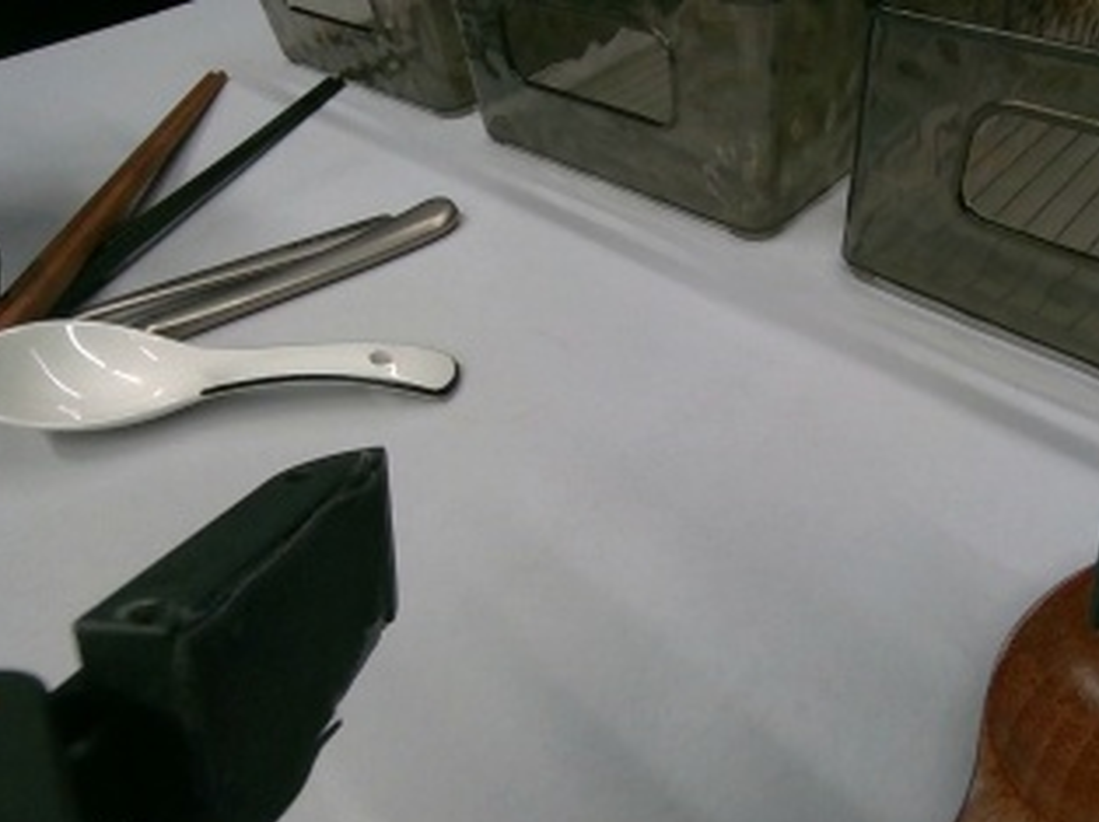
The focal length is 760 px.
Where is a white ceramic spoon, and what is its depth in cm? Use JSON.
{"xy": [61, 376], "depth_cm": 21.4}
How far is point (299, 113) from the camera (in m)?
0.353
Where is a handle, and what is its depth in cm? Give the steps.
Pixel: (393, 365)
Edges: (208, 369), (456, 369)
Apparent size = 456 - 208 = 248 px
Real size: about 7.0 cm
Depth = focal length * real size / apparent size = 760 * 7.0 / 248 = 21.5 cm
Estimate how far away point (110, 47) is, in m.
0.449
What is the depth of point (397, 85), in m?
0.348
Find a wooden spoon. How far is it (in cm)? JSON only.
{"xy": [1093, 767], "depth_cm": 11.8}
